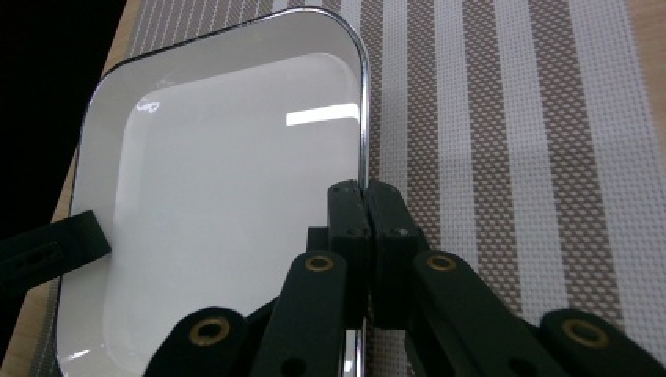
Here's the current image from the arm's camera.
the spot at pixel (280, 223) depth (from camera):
13 cm
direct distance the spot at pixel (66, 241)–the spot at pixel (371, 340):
14 cm
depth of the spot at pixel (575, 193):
10 cm
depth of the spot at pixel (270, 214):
14 cm
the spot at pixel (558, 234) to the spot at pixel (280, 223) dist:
9 cm
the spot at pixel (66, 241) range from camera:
15 cm
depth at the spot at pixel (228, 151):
16 cm
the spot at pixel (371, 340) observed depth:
11 cm
